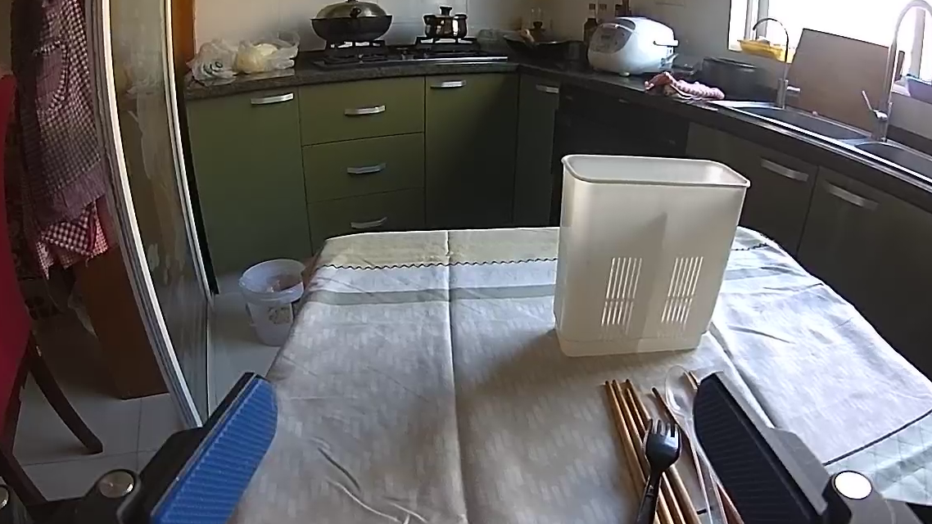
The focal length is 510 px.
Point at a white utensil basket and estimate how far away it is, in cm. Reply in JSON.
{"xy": [649, 229], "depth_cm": 35.9}
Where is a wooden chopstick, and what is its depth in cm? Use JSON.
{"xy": [621, 428], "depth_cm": 33.2}
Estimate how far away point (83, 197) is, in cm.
86.0
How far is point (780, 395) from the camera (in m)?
0.355
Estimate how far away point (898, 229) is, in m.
0.745
